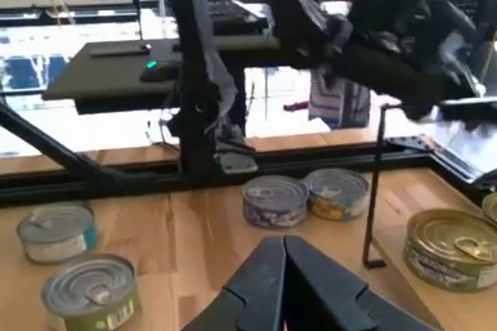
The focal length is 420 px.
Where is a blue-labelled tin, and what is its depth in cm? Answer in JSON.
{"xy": [274, 193], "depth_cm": 54.1}
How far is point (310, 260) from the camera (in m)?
0.088
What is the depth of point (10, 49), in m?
3.276
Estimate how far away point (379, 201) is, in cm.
57.9
